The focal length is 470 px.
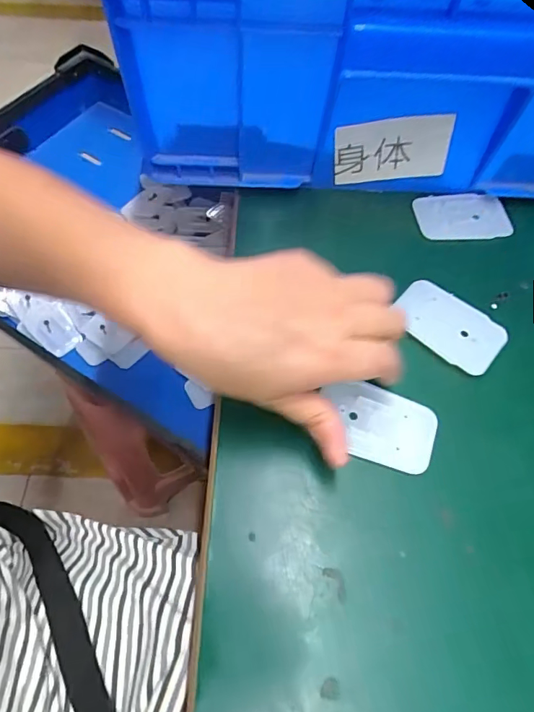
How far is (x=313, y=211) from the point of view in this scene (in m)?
0.397

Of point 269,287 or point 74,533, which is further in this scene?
point 74,533

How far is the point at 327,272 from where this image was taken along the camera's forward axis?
0.231 m

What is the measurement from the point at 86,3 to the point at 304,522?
245.9cm

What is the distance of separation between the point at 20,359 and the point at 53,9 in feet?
6.188

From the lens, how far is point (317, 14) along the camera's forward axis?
250mm

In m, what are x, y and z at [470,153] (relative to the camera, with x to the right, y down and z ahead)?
(0.147, -0.147, 0.338)

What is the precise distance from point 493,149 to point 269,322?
241mm

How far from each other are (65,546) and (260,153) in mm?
333

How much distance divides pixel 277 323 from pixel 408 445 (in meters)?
0.114

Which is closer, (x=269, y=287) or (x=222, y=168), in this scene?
(x=269, y=287)

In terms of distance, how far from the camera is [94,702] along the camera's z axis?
0.287 metres

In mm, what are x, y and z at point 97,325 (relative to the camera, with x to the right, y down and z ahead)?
(-224, -40, 615)

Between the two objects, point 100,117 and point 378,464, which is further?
point 100,117

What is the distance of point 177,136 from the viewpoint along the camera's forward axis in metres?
0.335

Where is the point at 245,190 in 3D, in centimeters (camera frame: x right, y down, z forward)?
(-1.6, -12.7, 35.8)

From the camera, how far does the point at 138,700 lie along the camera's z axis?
0.909 feet

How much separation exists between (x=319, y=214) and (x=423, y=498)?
0.824 ft

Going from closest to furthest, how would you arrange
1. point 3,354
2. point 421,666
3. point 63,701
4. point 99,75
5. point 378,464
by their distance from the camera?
point 421,666
point 378,464
point 63,701
point 99,75
point 3,354

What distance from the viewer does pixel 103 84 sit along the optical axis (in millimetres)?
783

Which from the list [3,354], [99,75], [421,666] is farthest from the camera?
[3,354]

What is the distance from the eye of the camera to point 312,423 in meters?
0.235

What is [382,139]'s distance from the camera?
32.9cm
